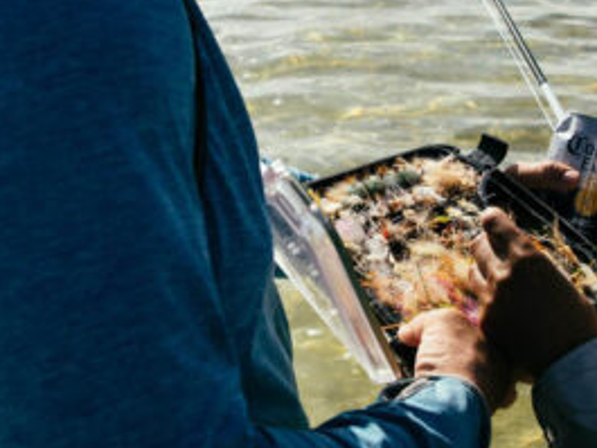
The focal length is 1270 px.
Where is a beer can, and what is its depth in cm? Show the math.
Position in the image: (589, 158)
Edges: (582, 115), (595, 217)
Size in pixels = √((595 − 582)² + (217 − 115)²) = 103 px
Physical size ≈ 10.3 cm
Distance from the camera = focal length × physical size ÷ size in pixels = 1270 × 10.3 ÷ 103 = 127.0 cm
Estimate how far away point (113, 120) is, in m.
0.53
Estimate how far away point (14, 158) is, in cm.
51.6
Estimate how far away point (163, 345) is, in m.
0.55
